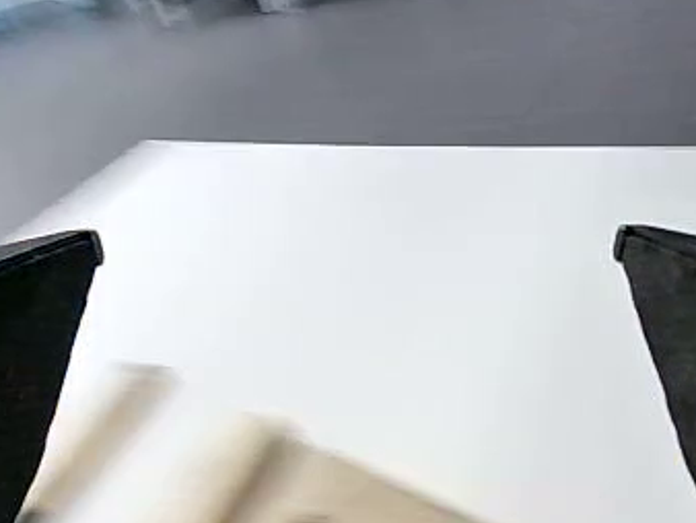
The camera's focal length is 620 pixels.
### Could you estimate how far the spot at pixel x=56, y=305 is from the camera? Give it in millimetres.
84 mm, roughly.

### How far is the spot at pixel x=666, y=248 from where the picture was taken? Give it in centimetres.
Looks like 8.3 cm.

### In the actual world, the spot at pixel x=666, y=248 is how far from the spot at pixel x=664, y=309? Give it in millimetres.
It comes to 8 mm.

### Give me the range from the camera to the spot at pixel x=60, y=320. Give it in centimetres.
8.4 cm.

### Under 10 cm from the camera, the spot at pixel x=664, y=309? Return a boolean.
true

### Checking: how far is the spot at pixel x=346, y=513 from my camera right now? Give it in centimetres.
Maybe 27.4 cm.

